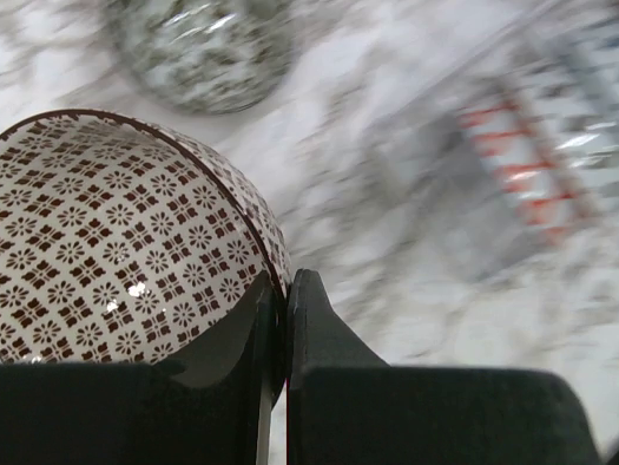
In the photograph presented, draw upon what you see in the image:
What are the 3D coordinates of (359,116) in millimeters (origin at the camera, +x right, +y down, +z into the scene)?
(40, -93, 370)

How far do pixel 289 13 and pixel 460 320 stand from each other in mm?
273

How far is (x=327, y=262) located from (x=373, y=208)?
58mm

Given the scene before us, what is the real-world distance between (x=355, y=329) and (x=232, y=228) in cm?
20.9

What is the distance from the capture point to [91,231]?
179 mm

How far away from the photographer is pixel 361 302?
362 mm

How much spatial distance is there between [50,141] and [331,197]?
22.9cm

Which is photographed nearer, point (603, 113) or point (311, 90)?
point (603, 113)

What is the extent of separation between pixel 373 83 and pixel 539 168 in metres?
0.16

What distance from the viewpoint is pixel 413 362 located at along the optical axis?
0.37 m

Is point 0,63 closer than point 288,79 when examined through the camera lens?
Yes

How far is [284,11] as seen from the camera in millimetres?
302

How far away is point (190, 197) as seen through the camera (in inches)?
6.96

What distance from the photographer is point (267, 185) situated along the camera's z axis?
0.34 metres

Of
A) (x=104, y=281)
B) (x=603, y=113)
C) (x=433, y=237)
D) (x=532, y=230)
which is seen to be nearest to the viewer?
(x=104, y=281)

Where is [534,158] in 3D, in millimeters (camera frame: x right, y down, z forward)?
(128, -42, 261)

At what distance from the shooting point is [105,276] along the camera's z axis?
18.2 centimetres

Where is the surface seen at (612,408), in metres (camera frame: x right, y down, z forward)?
(0.285, 0.166, 0.433)

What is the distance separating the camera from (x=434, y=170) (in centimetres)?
38.8

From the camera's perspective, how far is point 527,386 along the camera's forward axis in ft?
0.11

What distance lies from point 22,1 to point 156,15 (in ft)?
0.28

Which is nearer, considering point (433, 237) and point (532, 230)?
point (532, 230)

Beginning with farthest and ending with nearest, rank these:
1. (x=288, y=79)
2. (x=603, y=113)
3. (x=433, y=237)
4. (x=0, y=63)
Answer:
(x=433, y=237) → (x=288, y=79) → (x=0, y=63) → (x=603, y=113)
